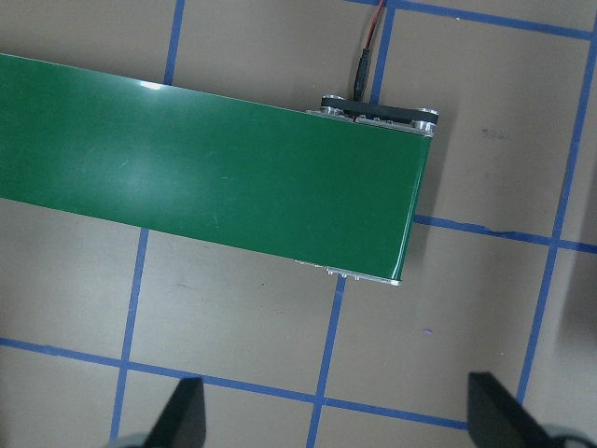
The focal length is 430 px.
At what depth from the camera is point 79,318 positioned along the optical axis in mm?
531

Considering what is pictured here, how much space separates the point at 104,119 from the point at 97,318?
24.6 centimetres

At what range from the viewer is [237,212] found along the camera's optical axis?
44.7 cm

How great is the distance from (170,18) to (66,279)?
337 millimetres

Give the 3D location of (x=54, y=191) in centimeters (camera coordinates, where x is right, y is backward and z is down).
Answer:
(-26.1, -45.3, -3.3)

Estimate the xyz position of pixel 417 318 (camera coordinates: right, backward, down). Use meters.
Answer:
(0.138, -0.517, 0.114)

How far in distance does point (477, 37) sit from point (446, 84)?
0.062 metres

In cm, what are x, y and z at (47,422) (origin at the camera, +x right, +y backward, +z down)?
(-32.4, -54.4, 25.2)

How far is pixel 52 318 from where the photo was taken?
1.748 feet

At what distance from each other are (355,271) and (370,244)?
0.032 meters

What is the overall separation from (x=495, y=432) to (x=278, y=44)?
0.466m

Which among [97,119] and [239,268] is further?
[239,268]

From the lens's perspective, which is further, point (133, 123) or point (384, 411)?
point (384, 411)

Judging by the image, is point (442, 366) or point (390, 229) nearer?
point (390, 229)

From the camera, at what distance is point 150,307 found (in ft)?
1.729

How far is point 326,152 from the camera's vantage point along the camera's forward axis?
17.23 inches

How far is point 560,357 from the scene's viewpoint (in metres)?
0.514

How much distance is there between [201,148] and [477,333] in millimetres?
382

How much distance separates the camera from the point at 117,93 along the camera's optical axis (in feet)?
1.451

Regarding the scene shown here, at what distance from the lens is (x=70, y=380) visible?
0.538 meters

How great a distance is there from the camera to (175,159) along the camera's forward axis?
445 millimetres
